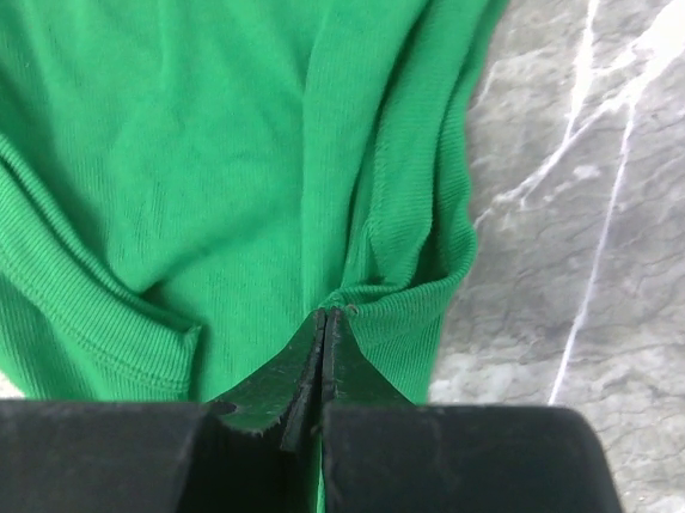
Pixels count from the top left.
### How far is the spot at pixel column 47, row 365 from where the picture was taken?
Options: 492 millimeters | 182 millimeters | 110 millimeters | 299 millimeters
182 millimeters

### At what distance from the camera does the spot at pixel column 599, row 135 appear?
Options: 120 millimeters | 170 millimeters | 240 millimeters
170 millimeters

### Let me know the depth of the spot at pixel column 372, row 72.
Options: 164 millimeters | 44 millimeters | 85 millimeters | 22 millimeters
164 millimeters

### how far between the spot at pixel column 408, row 242 and the spot at pixel column 47, row 365
Options: 207 millimeters | 148 millimeters | 291 millimeters
148 millimeters

### Quick one: depth of the spot at pixel column 386, row 79?
Options: 168 millimeters | 265 millimeters
168 millimeters

